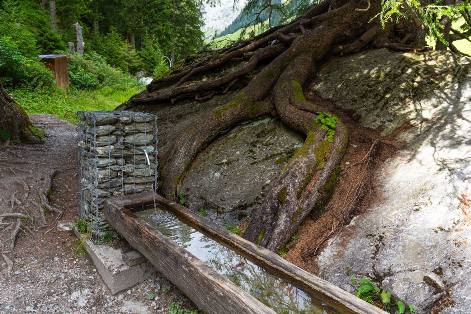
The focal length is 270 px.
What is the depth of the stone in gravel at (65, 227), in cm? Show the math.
Opposite edges: (56, 227), (74, 225)
Actual span ≈ 27.1 cm
Span in the image = √((74 − 56)² + (227 − 225)²) = 18 px
Depth = focal length × actual span / span in the image = 270 × 27.1 / 18 = 406.5 cm
